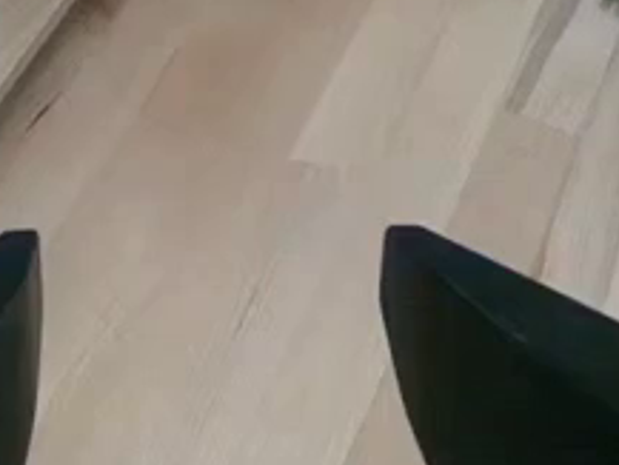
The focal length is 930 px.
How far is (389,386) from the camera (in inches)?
18.86

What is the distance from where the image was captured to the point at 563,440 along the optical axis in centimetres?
7.9

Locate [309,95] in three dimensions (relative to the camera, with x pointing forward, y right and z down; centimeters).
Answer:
(55.2, -0.2, -8.2)

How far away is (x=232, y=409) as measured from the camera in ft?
1.536

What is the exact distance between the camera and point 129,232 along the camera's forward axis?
19.91 inches

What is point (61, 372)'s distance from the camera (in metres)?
0.469

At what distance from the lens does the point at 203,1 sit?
22.79 inches

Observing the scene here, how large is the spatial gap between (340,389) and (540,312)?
395mm

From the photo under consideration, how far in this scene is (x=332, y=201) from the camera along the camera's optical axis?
52.2 centimetres

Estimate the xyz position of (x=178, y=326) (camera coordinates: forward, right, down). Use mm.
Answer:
(484, -70, 48)

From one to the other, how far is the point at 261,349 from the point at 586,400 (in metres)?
0.413

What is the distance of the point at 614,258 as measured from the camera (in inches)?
20.33

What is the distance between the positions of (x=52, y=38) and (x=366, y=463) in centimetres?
31.2

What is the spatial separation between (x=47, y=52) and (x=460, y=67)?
9.97 inches

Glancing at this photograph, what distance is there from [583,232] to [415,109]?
11.1 centimetres

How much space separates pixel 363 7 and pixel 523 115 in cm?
11.8

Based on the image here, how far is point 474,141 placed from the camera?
544 millimetres

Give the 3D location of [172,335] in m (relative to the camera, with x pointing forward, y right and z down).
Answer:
(0.483, -0.072, 0.052)
